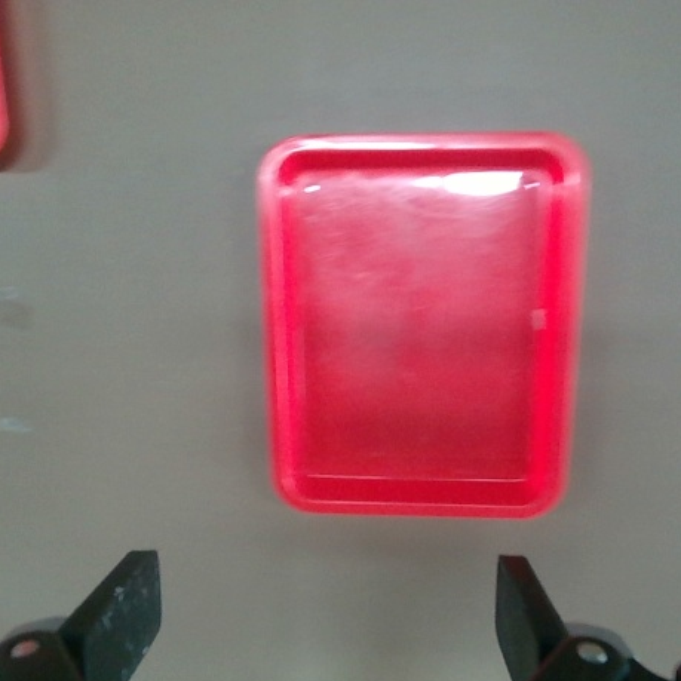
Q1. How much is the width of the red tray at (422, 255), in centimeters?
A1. roughly 27 cm

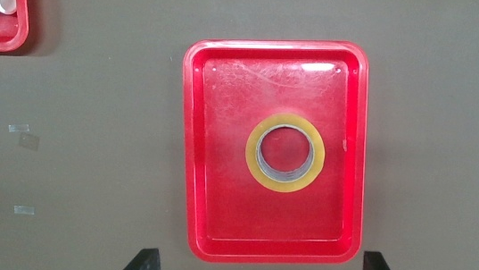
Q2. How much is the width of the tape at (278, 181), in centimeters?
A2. roughly 11 cm

